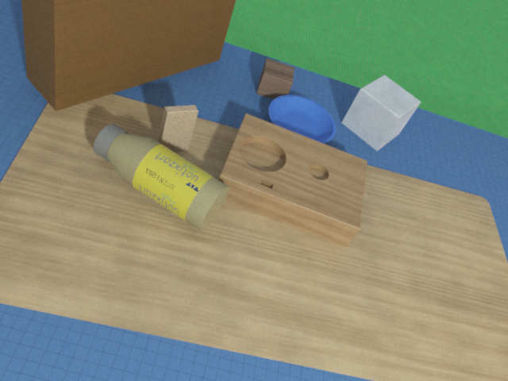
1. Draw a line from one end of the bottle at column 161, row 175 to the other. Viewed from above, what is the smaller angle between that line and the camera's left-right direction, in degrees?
around 29 degrees
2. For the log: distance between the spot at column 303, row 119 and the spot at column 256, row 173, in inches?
around 5.5 in
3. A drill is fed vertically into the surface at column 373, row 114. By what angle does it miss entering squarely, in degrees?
around 90 degrees
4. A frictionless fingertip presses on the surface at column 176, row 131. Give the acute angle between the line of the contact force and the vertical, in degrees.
around 90 degrees
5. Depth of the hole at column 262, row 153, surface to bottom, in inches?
around 0.3 in
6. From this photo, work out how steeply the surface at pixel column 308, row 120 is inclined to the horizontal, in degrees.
around 2 degrees
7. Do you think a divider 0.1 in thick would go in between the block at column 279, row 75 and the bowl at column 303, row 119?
yes
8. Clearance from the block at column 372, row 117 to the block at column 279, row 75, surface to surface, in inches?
around 2.8 in
